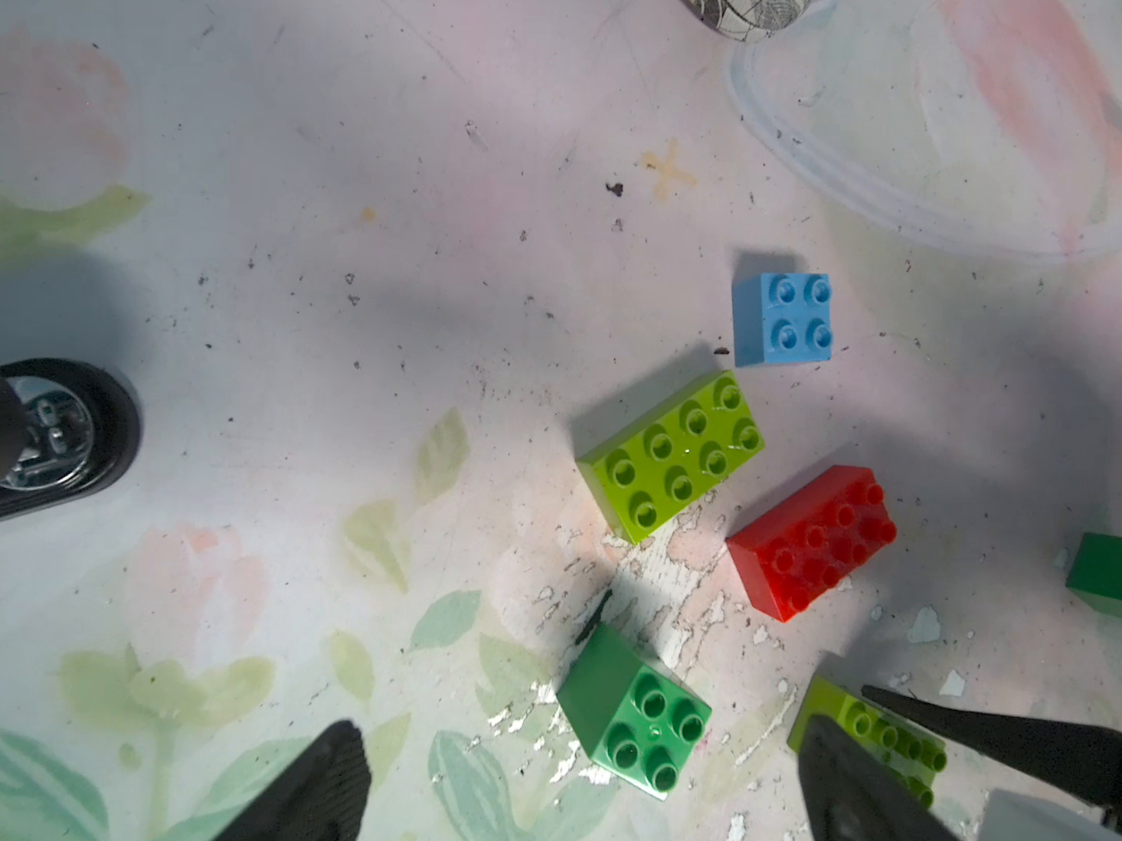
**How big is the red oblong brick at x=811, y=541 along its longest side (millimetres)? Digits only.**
68

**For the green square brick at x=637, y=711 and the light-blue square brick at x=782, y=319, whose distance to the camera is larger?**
light-blue square brick

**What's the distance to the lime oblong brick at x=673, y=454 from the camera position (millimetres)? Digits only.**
185

